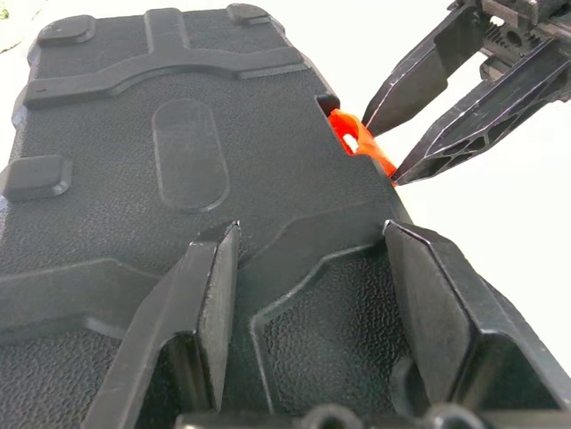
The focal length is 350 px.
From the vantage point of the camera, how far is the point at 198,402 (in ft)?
0.212

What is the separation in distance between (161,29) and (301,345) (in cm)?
15.0

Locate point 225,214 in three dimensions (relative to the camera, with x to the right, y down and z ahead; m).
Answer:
(-0.020, -0.001, 0.115)

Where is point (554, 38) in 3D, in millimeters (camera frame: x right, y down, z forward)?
(88, -58, 115)

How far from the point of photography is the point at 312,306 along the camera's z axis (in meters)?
0.098

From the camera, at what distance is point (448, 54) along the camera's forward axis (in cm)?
15.3

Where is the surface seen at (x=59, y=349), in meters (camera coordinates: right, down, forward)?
(-0.057, 0.034, 0.087)

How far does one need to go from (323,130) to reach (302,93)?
23 mm

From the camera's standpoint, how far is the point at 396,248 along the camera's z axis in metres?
0.095

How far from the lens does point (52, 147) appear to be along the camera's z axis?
125mm

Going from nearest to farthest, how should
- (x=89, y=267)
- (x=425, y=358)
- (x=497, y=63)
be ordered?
(x=425, y=358) < (x=89, y=267) < (x=497, y=63)

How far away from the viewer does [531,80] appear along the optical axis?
4.49 inches

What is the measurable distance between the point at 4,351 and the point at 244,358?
6.0cm

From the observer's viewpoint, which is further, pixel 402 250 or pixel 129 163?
pixel 129 163

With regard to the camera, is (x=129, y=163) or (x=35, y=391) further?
(x=129, y=163)

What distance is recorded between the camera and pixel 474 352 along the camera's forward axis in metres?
0.060

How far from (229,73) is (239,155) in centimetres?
4.5

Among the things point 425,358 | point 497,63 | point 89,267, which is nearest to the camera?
point 425,358

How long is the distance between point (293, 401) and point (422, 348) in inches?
1.29

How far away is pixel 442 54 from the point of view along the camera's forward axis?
153mm

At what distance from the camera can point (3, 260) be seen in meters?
0.099

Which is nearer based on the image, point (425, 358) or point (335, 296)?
point (425, 358)

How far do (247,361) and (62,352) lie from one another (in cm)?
4.7
